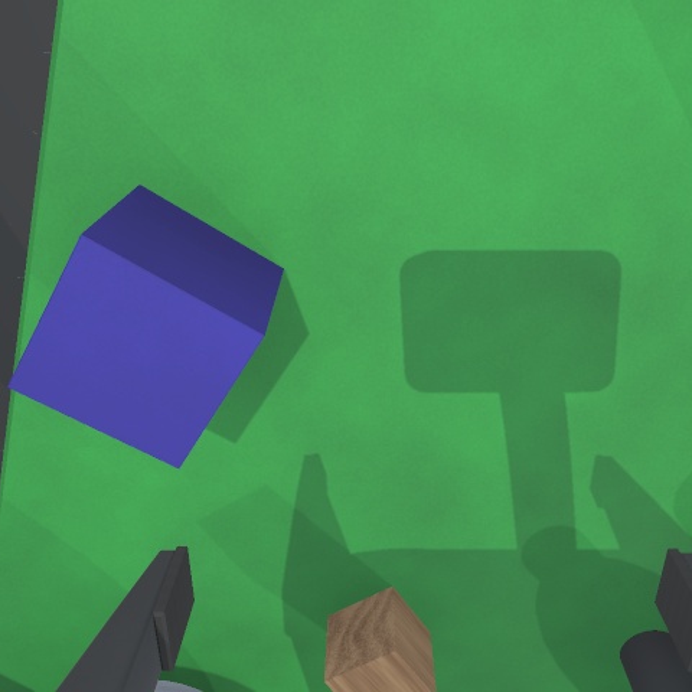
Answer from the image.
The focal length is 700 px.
In the photo, does the block located at (149,326) appear to the left of the hand? Answer yes or no. -> yes
In the photo, does the cap appear to the left of the hand? Answer yes or no. -> no
The cube located at (378,648) within 6.2 centimetres of the fingers' ends? Answer yes or no. -> no
